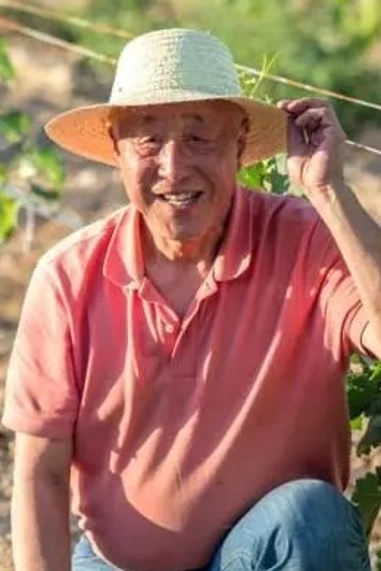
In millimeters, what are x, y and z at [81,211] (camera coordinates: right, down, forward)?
(-371, -253, 12823)

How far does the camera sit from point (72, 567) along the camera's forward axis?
21.7ft

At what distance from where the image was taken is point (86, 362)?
6347 millimetres

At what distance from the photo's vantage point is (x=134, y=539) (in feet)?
21.0

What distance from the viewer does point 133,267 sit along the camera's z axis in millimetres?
6300

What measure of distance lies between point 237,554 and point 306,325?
40 cm

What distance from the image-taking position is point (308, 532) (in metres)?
6.09

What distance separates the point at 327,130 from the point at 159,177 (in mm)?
326

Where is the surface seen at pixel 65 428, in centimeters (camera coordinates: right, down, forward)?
(-21, 24, 633)

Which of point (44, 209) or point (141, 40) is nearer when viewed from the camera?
point (141, 40)

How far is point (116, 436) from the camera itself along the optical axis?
6348mm

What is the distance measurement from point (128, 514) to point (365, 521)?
1.44ft

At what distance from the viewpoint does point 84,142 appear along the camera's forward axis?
6.52 metres

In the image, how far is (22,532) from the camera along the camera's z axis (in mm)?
6306

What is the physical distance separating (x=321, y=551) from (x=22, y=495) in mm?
550

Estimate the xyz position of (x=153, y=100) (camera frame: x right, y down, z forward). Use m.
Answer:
(-0.06, -0.29, 5.95)

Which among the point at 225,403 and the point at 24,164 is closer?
the point at 225,403

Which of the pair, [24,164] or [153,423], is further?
[24,164]

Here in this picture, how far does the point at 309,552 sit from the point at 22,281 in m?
5.59

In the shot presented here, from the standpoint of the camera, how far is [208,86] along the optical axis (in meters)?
6.00

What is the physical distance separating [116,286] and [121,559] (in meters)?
0.48
